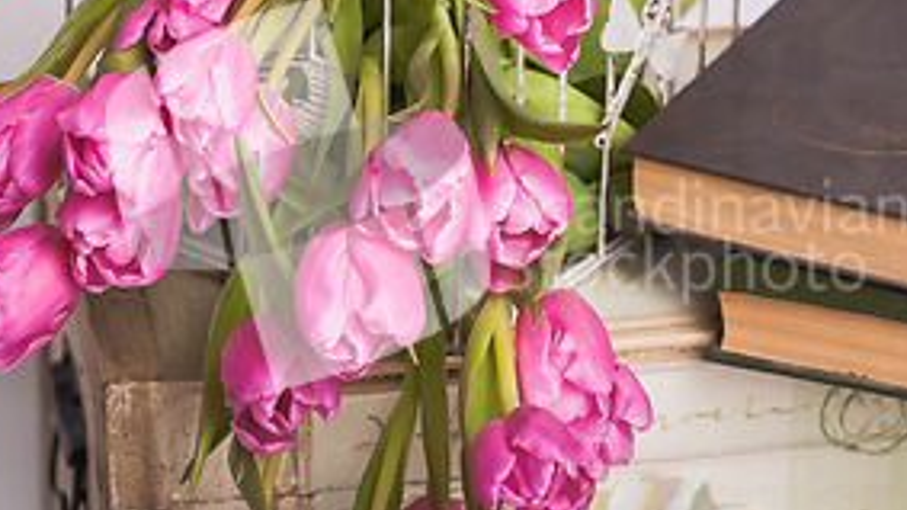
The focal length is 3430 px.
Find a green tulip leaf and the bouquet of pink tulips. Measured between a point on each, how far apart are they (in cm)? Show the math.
Green tulip leaf: pixel (213, 376), depth ≈ 124.8 cm
Bouquet of pink tulips: pixel (322, 197), depth ≈ 125.4 cm
Offset in the image plane ≈ 7.6 cm
Depth offset = 125.4 − 124.8 = 0.6 cm
Distance = √(offset in the image plane² + depth offset²) = √(7.6² + 0.6²) = 7.6 cm
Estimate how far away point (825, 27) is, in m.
1.47
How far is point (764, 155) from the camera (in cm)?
136.5
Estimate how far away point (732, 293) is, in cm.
135.7
